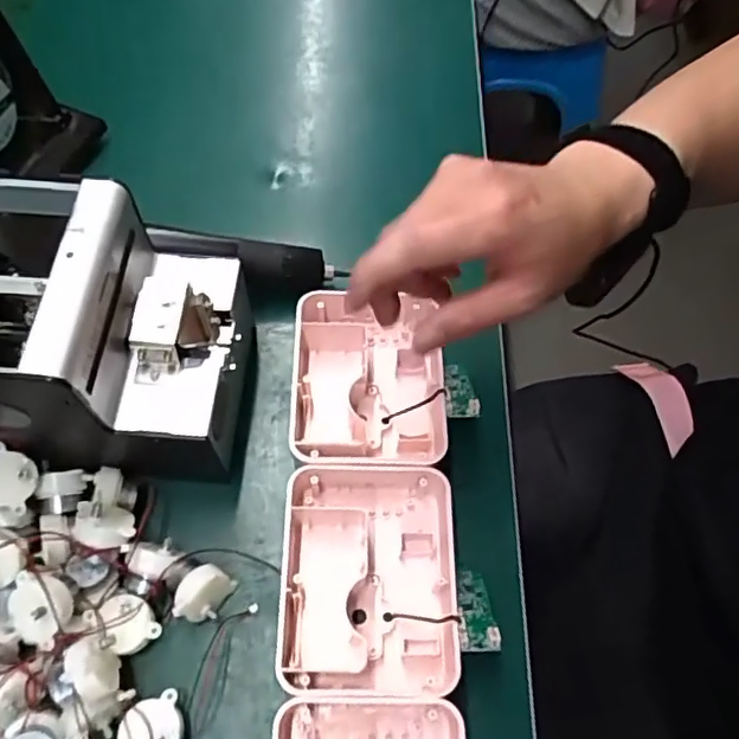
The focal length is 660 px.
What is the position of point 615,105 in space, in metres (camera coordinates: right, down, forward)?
(0.378, -0.406, 1.019)

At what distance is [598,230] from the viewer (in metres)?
0.339

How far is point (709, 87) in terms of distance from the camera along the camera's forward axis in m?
0.384

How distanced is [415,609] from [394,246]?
0.222 m

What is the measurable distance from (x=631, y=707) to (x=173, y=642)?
10.96 inches

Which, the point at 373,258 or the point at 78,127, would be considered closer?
the point at 373,258

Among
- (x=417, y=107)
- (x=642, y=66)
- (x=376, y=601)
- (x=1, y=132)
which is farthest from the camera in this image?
(x=642, y=66)

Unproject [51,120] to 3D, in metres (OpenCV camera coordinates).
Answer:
(-0.255, -0.200, 0.530)

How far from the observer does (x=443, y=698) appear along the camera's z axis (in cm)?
34.7

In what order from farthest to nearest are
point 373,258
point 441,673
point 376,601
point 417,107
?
point 417,107 → point 376,601 → point 441,673 → point 373,258

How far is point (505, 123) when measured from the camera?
4.620 feet

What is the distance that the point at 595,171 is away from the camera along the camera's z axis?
1.126 feet

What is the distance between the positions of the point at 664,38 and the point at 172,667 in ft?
3.434

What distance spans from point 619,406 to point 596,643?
0.200m

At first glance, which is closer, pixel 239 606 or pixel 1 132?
pixel 239 606

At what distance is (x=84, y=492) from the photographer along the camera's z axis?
0.414 m

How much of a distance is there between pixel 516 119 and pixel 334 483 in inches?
46.69

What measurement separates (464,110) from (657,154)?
0.631 metres

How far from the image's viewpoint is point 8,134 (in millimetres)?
500

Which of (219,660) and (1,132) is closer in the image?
(219,660)

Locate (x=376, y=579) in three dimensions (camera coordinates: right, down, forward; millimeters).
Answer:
(4, 128, 404)

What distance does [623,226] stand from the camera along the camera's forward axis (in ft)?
1.145

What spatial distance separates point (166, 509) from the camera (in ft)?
1.405
